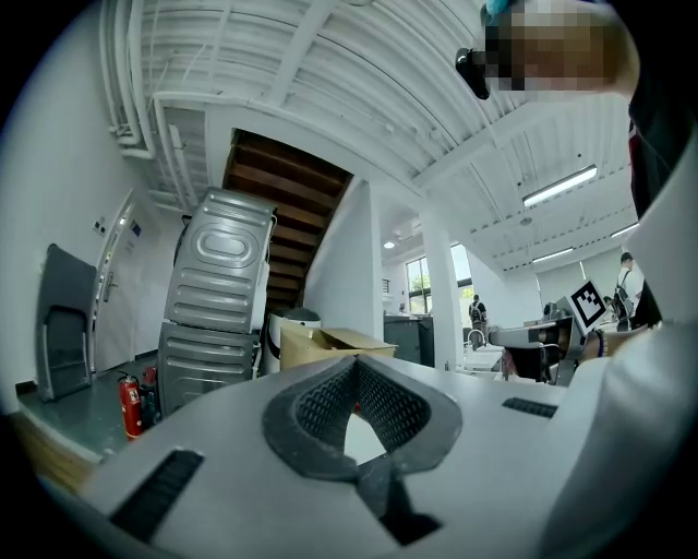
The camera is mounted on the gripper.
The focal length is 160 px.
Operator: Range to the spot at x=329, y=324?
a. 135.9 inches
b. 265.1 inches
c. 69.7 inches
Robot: c.
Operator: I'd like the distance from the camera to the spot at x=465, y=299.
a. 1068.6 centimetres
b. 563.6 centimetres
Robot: b.
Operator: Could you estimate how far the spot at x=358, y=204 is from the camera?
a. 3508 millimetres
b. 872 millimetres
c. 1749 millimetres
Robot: c.
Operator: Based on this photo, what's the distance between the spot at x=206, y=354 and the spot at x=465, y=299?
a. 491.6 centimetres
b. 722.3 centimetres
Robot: b.
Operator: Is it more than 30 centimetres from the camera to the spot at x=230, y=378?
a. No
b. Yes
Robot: b.
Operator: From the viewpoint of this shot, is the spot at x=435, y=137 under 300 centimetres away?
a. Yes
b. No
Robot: a.
